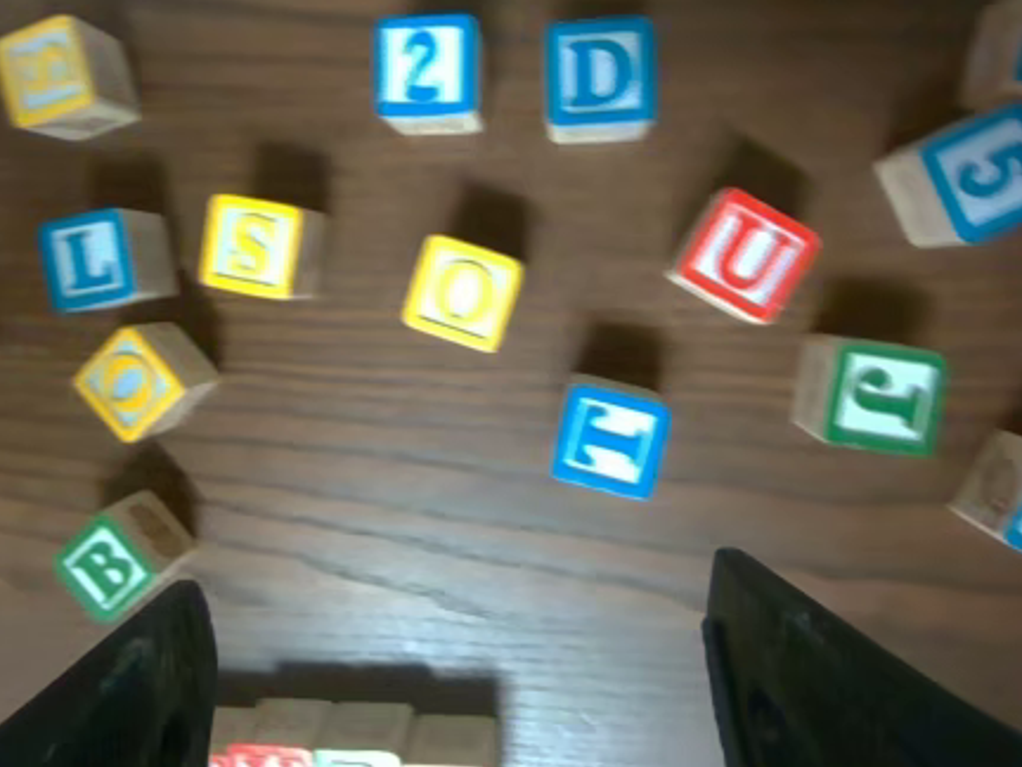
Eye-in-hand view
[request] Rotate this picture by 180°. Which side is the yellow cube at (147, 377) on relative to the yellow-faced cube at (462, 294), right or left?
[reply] right
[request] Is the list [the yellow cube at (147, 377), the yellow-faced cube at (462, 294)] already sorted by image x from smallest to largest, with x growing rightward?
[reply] yes
